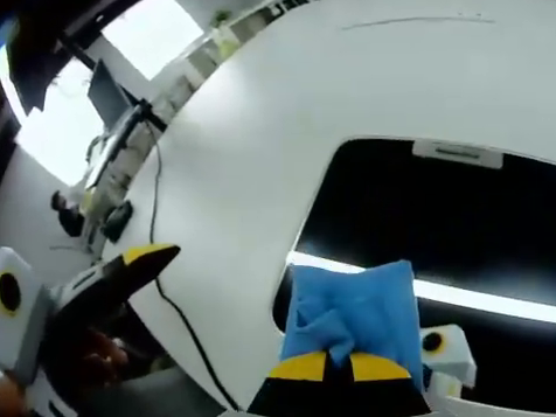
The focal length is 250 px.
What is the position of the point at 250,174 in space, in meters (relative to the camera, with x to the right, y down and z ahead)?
(-0.029, -0.035, 0.253)

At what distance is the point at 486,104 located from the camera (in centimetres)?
14.2

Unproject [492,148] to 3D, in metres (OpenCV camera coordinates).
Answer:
(0.144, -0.049, 0.120)

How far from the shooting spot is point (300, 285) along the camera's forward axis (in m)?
0.12

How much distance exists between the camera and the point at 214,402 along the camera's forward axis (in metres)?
0.15

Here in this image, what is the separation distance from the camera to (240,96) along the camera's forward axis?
0.41 meters

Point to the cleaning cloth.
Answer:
(354, 313)

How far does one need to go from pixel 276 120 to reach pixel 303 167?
10.2 cm

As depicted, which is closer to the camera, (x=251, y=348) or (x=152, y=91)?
(x=251, y=348)

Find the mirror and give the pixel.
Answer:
(465, 255)

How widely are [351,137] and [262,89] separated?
0.787ft

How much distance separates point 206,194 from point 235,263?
0.12 meters

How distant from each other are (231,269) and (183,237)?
0.10m

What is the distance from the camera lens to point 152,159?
21.42 inches

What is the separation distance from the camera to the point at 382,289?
4.15 inches

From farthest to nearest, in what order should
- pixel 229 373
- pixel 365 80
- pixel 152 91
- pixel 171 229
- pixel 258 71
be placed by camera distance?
pixel 152 91 → pixel 258 71 → pixel 171 229 → pixel 365 80 → pixel 229 373

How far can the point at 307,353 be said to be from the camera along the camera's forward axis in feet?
0.31

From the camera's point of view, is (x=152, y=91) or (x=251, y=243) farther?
(x=152, y=91)

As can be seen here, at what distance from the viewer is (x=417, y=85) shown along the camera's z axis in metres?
0.19
